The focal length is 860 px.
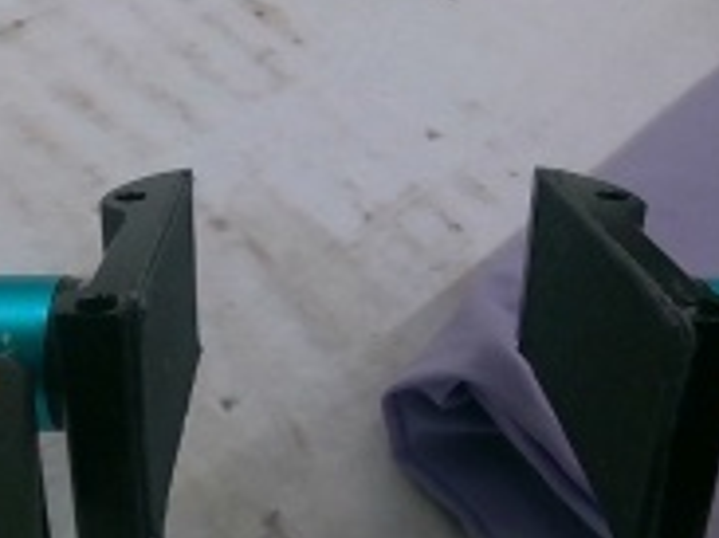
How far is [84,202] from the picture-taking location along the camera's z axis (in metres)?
0.132

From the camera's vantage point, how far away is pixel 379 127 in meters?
0.161

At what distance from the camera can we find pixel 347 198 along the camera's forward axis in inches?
5.86

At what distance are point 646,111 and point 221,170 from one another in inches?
3.80

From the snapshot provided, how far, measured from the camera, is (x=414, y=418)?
125 millimetres

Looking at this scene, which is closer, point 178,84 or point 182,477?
point 182,477

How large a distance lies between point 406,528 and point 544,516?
18 millimetres

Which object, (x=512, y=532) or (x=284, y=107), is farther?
(x=284, y=107)

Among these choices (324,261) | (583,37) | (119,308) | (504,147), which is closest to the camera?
(119,308)

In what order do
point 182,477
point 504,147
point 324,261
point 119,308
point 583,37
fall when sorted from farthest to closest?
point 583,37 → point 504,147 → point 324,261 → point 182,477 → point 119,308

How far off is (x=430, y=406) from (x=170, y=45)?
0.275 ft

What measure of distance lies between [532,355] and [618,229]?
0.072 ft

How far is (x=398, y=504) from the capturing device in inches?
4.74

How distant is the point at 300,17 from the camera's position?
0.172m

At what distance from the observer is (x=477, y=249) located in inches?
5.95

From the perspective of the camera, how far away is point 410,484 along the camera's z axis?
12.3 cm

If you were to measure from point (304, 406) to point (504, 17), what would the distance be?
0.359 feet

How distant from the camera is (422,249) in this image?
14.7cm

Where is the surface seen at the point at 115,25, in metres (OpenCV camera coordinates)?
(-0.046, -0.046, 0.156)

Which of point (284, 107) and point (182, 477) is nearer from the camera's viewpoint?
point (182, 477)

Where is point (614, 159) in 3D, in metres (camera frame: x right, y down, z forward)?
(0.051, -0.022, 0.175)

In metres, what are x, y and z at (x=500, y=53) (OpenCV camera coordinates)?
(0.030, -0.046, 0.184)

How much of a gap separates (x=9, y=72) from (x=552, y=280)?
3.93 inches
